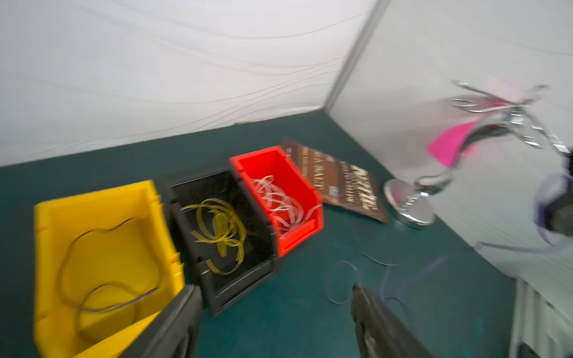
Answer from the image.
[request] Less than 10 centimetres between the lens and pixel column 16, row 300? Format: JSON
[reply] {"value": false}
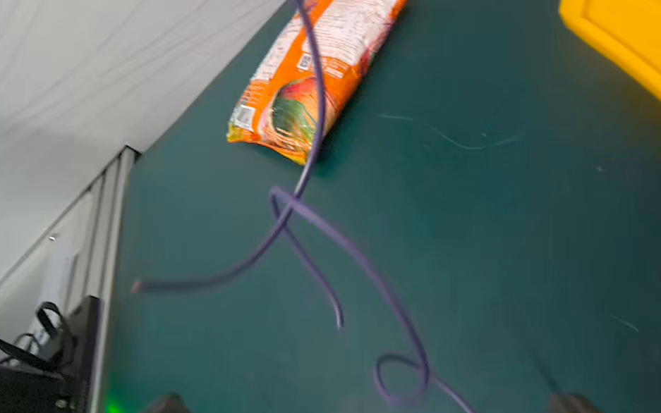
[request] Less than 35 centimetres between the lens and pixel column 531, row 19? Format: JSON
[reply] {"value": true}
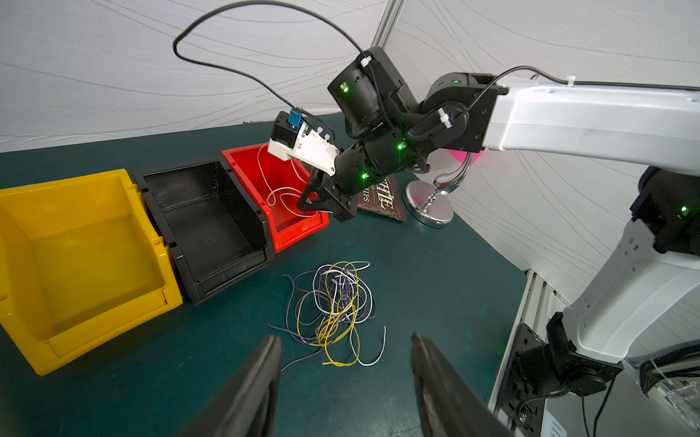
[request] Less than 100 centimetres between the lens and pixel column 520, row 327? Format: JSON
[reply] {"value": true}
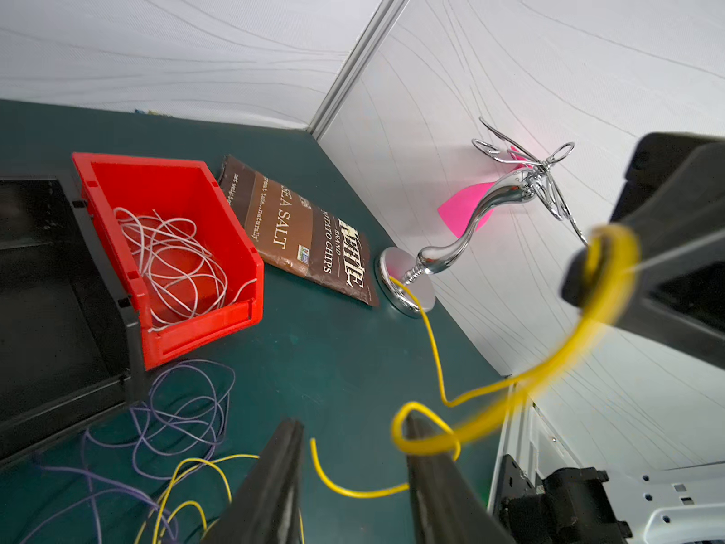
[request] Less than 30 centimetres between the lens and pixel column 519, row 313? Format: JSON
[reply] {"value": false}
